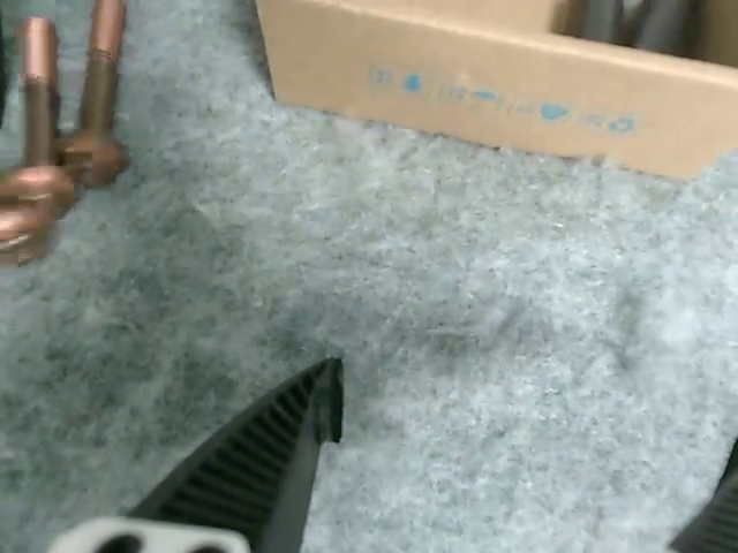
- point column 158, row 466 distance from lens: 147 mm.
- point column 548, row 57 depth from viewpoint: 142 mm.
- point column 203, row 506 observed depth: 81 mm.
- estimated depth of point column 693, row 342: 174 mm.
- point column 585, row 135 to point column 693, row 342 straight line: 78 mm.
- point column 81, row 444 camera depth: 148 mm.
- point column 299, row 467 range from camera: 99 mm.
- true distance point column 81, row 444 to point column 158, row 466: 23 mm.
